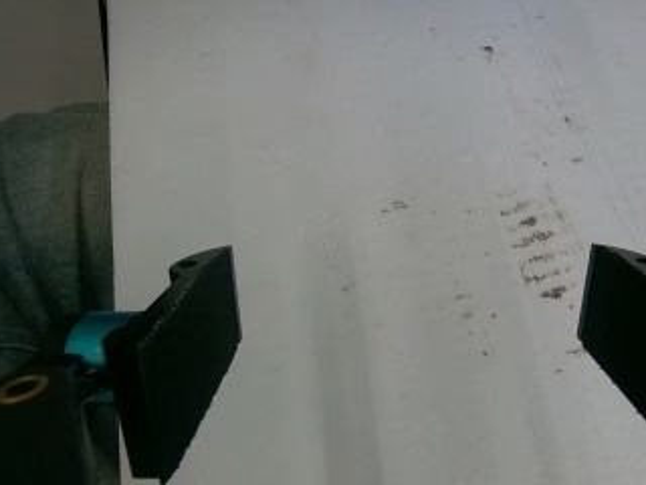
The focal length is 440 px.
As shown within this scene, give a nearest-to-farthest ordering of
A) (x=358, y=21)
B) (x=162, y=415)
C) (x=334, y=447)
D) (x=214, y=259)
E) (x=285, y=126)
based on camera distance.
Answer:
1. (x=162, y=415)
2. (x=214, y=259)
3. (x=334, y=447)
4. (x=285, y=126)
5. (x=358, y=21)

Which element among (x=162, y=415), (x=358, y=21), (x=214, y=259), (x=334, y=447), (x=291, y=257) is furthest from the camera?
(x=358, y=21)

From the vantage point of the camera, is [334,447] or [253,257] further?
[253,257]

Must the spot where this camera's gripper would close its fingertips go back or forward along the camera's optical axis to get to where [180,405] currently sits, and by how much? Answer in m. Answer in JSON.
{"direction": "back", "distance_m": 0.037}

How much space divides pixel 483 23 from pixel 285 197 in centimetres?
20.3

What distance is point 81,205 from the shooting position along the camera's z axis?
0.390 metres

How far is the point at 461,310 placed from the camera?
241mm

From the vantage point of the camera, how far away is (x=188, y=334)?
7.7 cm

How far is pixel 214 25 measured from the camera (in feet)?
1.026

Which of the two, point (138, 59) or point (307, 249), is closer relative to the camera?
point (307, 249)

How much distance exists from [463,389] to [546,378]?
4.7 centimetres

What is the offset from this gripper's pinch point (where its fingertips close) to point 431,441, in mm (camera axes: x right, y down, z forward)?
(36, 95, 107)

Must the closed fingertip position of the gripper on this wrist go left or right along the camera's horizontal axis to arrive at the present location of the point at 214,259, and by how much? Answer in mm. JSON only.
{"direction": "left", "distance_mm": 40}

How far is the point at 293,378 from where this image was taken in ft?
0.754

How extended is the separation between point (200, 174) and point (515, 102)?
215mm

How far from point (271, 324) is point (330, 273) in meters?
0.042

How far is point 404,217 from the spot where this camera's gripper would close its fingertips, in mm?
155

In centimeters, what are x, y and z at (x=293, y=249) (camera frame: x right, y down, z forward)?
(-1.6, 0.4, 25.5)

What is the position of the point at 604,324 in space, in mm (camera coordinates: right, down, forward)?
(59, 17, 86)

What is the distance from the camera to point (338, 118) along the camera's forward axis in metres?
0.286

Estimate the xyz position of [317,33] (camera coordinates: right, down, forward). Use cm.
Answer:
(-0.3, -14.8, 31.2)

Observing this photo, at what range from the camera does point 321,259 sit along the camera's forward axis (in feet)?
0.829

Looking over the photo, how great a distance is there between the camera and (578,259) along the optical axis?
9.91 inches

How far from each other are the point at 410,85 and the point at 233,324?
0.249 meters

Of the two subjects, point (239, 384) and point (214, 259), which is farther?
point (239, 384)

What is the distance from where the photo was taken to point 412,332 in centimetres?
23.8

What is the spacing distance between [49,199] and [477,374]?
36.1 cm
